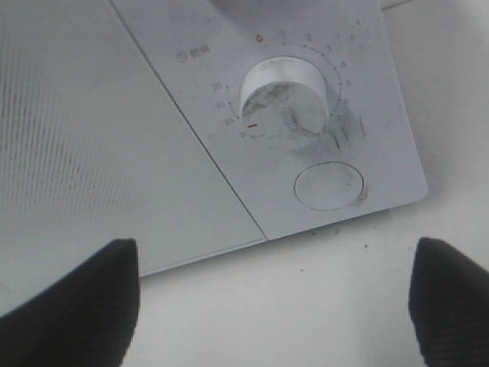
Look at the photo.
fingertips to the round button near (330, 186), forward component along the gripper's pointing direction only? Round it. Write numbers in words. Twelve centimetres
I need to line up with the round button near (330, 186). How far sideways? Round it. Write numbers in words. Right three centimetres
